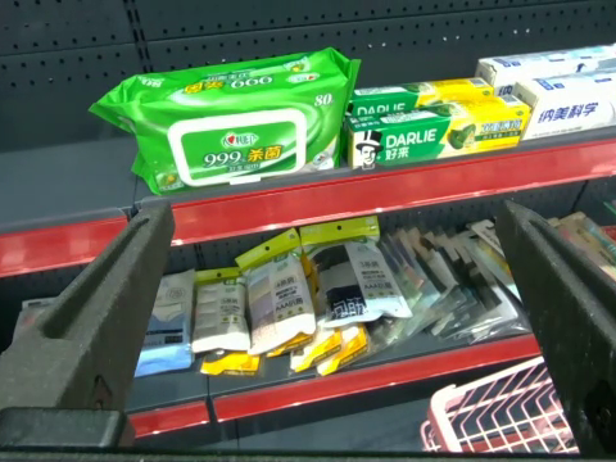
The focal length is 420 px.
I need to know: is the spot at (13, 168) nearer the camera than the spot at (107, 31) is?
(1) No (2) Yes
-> 2
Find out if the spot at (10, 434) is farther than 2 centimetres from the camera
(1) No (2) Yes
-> 2
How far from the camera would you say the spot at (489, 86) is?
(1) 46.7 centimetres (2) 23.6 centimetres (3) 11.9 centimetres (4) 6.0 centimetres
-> 1
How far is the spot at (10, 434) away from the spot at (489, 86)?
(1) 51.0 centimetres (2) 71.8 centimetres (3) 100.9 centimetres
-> 1
